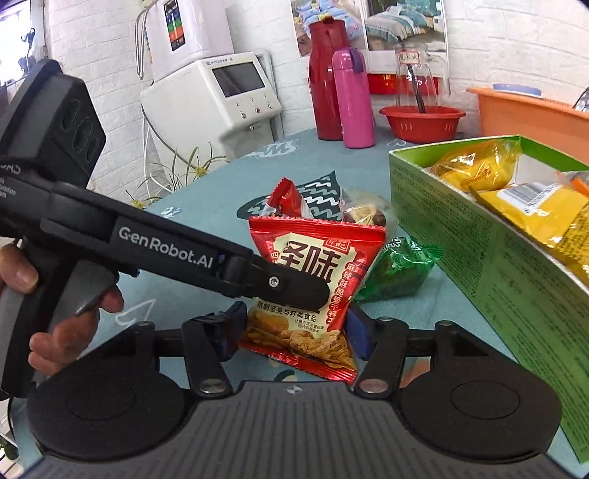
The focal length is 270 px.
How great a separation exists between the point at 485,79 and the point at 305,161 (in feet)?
1.52

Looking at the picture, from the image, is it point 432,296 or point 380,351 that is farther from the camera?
point 432,296

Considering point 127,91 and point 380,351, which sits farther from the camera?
point 127,91

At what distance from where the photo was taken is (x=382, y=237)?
139mm

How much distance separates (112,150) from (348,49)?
2.878ft

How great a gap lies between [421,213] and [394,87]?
20.20 inches

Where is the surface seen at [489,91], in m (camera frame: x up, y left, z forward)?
(0.210, -0.275, 0.275)

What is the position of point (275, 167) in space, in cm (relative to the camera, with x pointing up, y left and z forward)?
(13.2, 3.8, 48.9)

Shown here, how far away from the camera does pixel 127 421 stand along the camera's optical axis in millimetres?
39

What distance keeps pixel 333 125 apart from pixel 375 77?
6.94 inches

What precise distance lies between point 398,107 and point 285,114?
38.7 centimetres

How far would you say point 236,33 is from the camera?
0.70 meters

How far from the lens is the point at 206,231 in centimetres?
32.2

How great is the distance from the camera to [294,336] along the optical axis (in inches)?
4.91

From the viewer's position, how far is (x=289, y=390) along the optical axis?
0.185 ft

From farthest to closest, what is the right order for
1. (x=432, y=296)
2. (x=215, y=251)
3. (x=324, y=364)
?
1. (x=432, y=296)
2. (x=324, y=364)
3. (x=215, y=251)

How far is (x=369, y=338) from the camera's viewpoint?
0.09 m

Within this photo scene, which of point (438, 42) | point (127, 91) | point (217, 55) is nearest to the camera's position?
point (438, 42)

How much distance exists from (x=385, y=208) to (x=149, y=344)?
0.652ft

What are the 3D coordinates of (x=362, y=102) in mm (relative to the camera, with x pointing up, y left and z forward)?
(254, -123, 456)

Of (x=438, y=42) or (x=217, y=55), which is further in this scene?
(x=217, y=55)

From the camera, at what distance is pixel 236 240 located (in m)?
0.29

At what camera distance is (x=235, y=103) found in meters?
0.64
